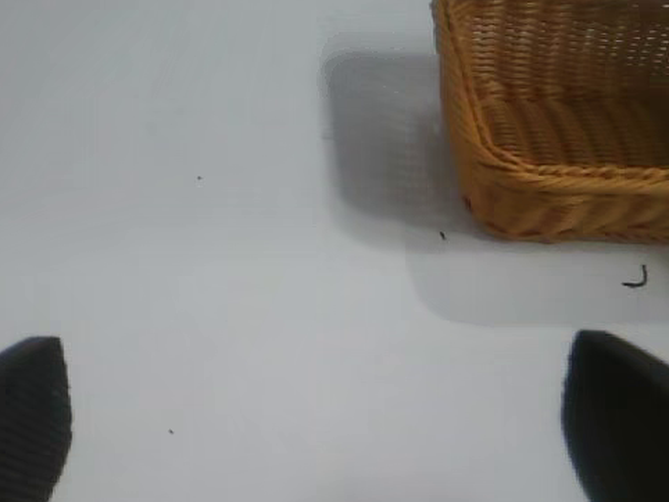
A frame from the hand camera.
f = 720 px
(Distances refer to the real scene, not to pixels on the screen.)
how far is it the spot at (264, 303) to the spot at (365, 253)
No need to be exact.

0.08 m

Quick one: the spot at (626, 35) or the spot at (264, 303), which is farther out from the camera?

The spot at (626, 35)

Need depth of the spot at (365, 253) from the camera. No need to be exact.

0.46 m

